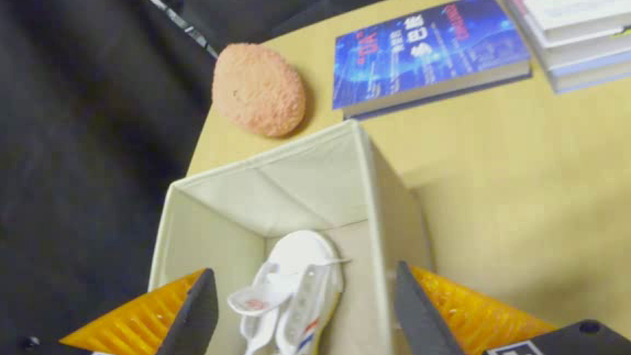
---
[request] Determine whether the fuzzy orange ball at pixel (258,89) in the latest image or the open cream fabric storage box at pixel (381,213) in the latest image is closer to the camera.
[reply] open cream fabric storage box
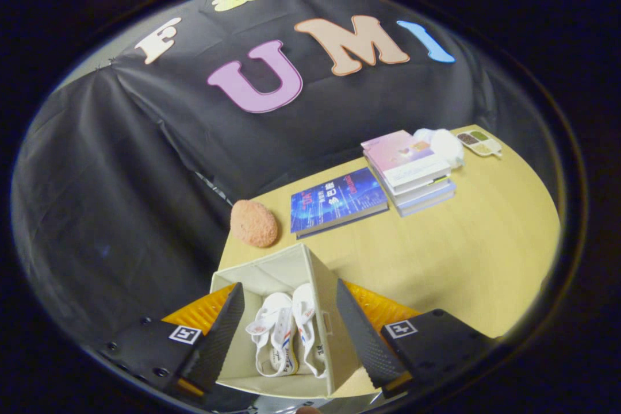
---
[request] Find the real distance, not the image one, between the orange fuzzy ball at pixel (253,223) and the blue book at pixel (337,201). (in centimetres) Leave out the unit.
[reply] 24.1
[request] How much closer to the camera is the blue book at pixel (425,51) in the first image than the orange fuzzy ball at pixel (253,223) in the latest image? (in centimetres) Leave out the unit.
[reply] 7.4
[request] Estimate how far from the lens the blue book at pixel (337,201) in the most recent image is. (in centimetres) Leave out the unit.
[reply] 49.4
